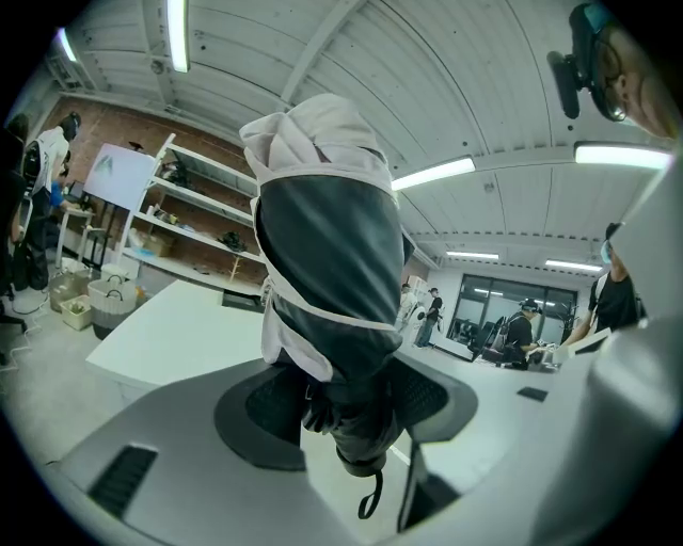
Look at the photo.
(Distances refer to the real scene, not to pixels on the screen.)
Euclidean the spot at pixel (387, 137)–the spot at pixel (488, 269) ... 481 cm
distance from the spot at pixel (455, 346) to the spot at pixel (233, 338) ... 576 cm
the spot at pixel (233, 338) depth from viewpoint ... 47 cm
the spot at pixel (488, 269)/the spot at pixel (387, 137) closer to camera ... the spot at pixel (387, 137)
